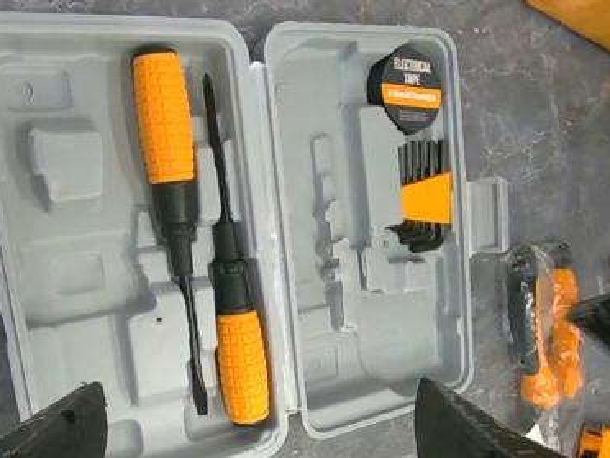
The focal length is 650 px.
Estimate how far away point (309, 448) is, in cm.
35.4
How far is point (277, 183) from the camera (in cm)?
30.0
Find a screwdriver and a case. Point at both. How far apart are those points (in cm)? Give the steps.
Screwdriver: pixel (161, 94), depth ≈ 26.7 cm
Case: pixel (364, 316), depth ≈ 35.2 cm
Gap in the image plane ≈ 13.4 cm
Depth gap = 35.2 - 26.7 = 8.5 cm
Straight-line distance = sqrt(gap in the image plane^2 + depth gap^2) = sqrt(13.4^2 + 8.5^2) = 15.9 cm
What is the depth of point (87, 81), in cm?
27.1
